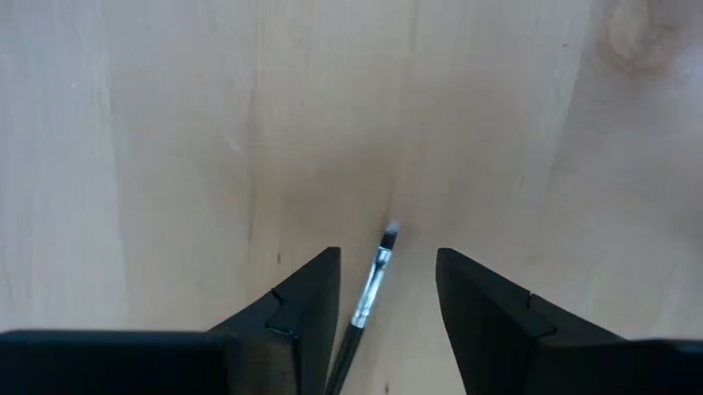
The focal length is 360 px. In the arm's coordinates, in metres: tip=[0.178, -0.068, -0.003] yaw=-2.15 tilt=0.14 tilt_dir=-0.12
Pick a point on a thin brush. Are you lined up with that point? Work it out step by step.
Thin brush: pixel (372, 290)
Where the gripper would land: (387, 251)
Error right in the picture ≈ -0.005 m
Error up in the picture ≈ -0.015 m
Picture right, in the arm's axes = (cos(yaw), sin(yaw)) = (cos(-2.15), sin(-2.15)) = (-0.547, -0.837)
Picture up, in the arm's axes = (-sin(yaw), cos(yaw)) = (0.837, -0.547)
Move = error right × picture right + error up × picture up = -0.005 × (-0.547, -0.837) + (-0.015) × (0.837, -0.547) = (-0.010, 0.012) m
Target = tip + move = (0.178, -0.068) + (-0.010, 0.012) = (0.168, -0.056) m
Length of the move = √((-0.010)² + 0.012²) = 0.016 m
Lined up (within 0.02 m)? 0.016 < 0.02, so yes
